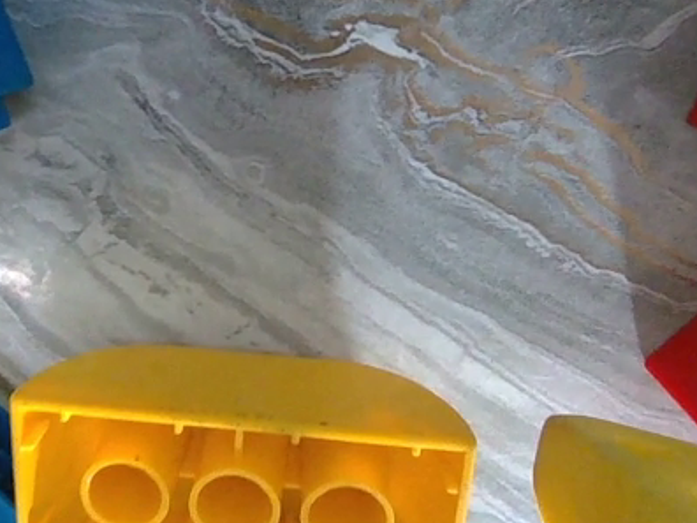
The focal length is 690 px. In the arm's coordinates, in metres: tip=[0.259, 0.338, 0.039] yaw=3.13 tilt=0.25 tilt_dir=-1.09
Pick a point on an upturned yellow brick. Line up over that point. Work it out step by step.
Upturned yellow brick: pixel (243, 478)
Where the gripper would land: (264, 440)
Error right in the picture ≈ -0.005 m
Error up in the picture ≈ -0.010 m
Picture right, in the arm's axes = (cos(yaw), sin(yaw)) = (cos(3.13), sin(3.13)) = (-1.000, 0.012)
Picture up, in the arm's axes = (-sin(yaw), cos(yaw)) = (-0.012, -1.000)
Move = error right × picture right + error up × picture up = -0.005 × (-1.000, 0.012) + (-0.010) × (-0.012, -1.000) = (0.005, 0.010) m
Target = tip + move = (0.259, 0.338) + (0.005, 0.010) = (0.264, 0.348) m
Length of the move = √(0.005² + 0.010²) = 0.011 m
Lined up before the move (within 0.02 m)? 0.011 < 0.02, so yes
